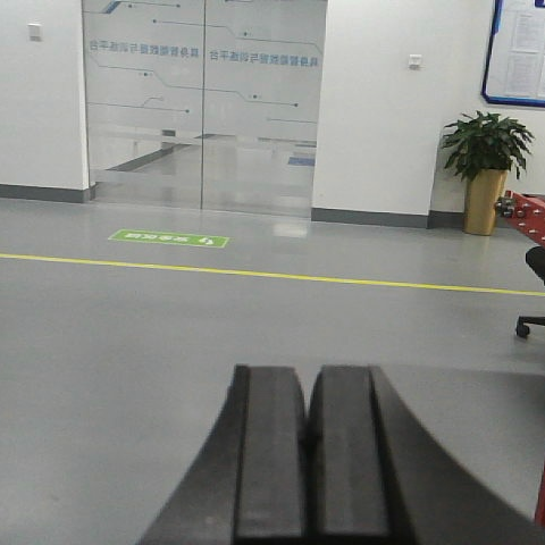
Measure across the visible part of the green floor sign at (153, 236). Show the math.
Real size ≈ 77.7 cm
Edge pixels: (113, 234), (227, 242)
Apparent size = √((227 − 113)² + (242 − 234)²) = 114 px
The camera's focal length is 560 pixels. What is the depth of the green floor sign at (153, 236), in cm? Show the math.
Distance = focal length × real size / apparent size = 560 × 77.7 / 114 = 381.7 cm
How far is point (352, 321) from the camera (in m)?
2.636
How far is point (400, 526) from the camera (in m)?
0.075
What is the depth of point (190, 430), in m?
1.728
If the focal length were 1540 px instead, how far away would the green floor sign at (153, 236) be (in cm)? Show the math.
Distance = focal length × real size / apparent size = 1540 × 77.7 / 114 = 1049.6 cm
